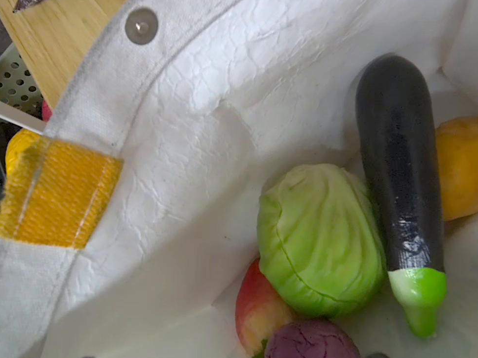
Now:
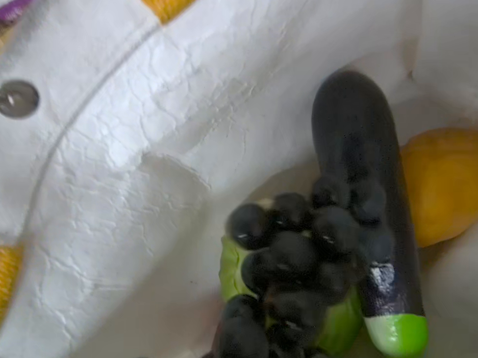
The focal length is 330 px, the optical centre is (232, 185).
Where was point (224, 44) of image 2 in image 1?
[317, 3]
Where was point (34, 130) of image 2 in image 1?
[145, 58]
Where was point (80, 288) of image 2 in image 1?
[154, 211]
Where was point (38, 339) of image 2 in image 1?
[120, 248]
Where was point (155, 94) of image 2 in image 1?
[249, 41]
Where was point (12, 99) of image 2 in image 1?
[138, 25]
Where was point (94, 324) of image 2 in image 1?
[160, 247]
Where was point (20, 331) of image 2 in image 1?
[107, 237]
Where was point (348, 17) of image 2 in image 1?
out of view
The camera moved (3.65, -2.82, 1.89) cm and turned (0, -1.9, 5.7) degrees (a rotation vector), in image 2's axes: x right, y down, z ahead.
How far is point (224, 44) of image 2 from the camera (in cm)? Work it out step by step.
In image 1: (317, 3)
Lens distortion: small, but non-square pixels can throw off triangulation
Estimated depth: about 12.1 cm
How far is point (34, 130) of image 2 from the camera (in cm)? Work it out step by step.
In image 1: (145, 58)
Lens distortion: small, but non-square pixels can throw off triangulation
Estimated depth: about 12.2 cm
